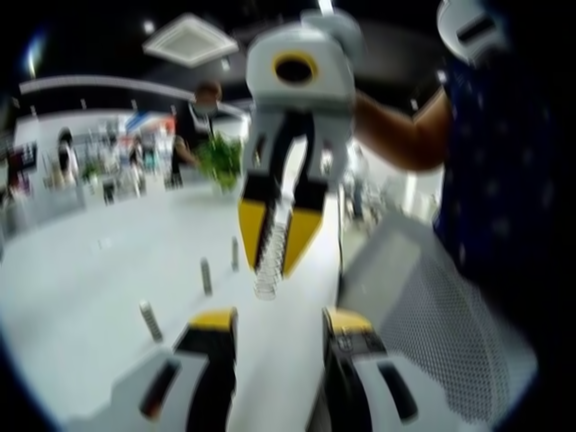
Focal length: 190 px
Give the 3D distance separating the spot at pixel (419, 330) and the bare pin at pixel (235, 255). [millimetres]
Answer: Roughly 325 millimeters.
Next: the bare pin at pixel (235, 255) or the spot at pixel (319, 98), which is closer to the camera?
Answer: The spot at pixel (319, 98).
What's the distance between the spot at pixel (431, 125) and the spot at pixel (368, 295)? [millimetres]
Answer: Roughly 316 millimeters.
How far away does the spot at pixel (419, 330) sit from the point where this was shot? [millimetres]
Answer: Roughly 130 millimeters.
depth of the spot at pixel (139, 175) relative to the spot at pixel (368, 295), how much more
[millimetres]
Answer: Roughly 1984 millimeters.
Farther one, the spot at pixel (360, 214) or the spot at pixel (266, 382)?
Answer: The spot at pixel (360, 214).
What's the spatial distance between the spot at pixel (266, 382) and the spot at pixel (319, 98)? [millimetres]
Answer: Roughly 263 millimeters.
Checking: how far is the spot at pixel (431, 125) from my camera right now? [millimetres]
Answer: Roughly 229 millimeters.
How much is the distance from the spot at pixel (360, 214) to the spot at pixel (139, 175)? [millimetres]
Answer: Roughly 4062 millimeters.
